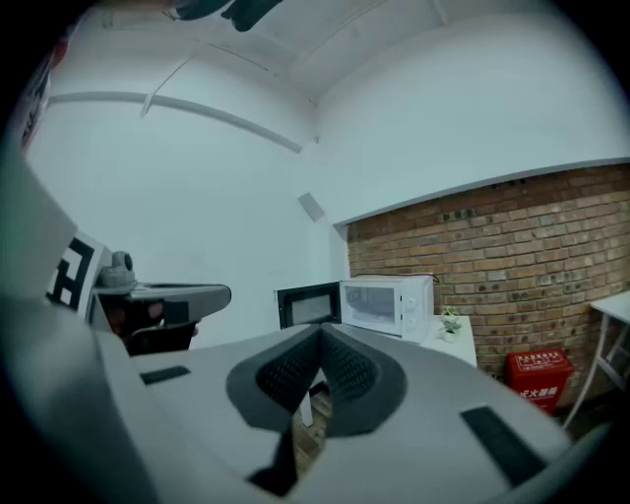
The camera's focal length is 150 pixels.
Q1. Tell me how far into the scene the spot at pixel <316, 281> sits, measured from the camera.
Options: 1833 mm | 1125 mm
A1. 1125 mm

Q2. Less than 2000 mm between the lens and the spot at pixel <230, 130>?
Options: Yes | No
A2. Yes

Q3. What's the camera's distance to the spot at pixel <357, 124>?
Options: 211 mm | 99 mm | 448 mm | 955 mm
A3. 955 mm

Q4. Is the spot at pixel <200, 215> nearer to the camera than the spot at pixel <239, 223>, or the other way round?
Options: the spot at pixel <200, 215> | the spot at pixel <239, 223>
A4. the spot at pixel <200, 215>

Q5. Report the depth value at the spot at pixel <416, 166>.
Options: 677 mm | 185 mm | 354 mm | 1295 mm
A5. 677 mm

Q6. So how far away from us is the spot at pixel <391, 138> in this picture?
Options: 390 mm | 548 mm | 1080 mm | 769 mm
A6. 769 mm

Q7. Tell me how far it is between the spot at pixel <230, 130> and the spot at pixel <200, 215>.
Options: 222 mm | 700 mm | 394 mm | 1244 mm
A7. 700 mm

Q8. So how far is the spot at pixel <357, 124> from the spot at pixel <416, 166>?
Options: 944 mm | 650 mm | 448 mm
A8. 650 mm

